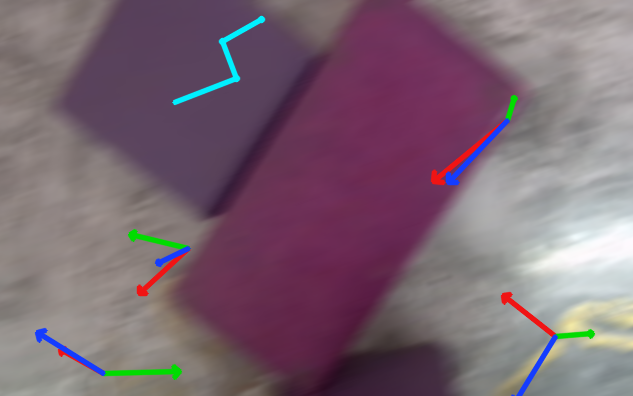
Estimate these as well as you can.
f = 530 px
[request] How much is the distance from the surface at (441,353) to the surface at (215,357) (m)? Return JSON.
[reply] {"answer_m": 0.043}
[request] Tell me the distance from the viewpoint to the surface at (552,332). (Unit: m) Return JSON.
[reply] {"answer_m": 0.100}
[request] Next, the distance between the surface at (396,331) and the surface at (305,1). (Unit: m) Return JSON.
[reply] {"answer_m": 0.060}
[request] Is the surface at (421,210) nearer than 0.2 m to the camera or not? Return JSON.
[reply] {"answer": true}
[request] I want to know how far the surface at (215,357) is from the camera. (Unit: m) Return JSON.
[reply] {"answer_m": 0.109}
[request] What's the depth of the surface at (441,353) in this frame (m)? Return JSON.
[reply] {"answer_m": 0.099}
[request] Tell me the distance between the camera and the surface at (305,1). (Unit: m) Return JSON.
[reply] {"answer_m": 0.090}
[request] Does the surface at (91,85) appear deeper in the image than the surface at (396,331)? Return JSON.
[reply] {"answer": false}
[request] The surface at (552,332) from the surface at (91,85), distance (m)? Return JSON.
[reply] {"answer_m": 0.090}
